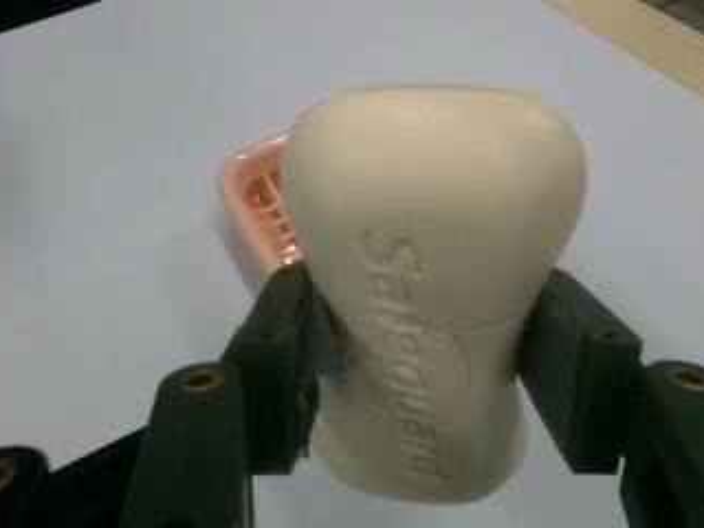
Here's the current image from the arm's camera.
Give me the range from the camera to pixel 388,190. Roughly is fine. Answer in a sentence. The z-distance from the camera to pixel 388,190 is 7 centimeters.
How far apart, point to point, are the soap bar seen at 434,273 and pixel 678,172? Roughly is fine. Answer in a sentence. As the crow flies, the soap bar seen at 434,273 to pixel 678,172 is 24 centimeters.
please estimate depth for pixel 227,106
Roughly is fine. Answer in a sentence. As far as I can tell, pixel 227,106 is 30 centimeters from the camera.
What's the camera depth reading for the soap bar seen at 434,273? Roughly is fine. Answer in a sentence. The soap bar seen at 434,273 is at a depth of 8 centimeters.
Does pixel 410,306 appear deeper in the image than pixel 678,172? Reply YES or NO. NO
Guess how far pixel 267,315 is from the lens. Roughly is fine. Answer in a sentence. From where the picture was taken, pixel 267,315 is about 8 centimeters away.
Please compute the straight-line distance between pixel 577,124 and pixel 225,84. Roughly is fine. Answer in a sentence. In the real scene, pixel 577,124 and pixel 225,84 are separated by 22 centimeters, point to point.
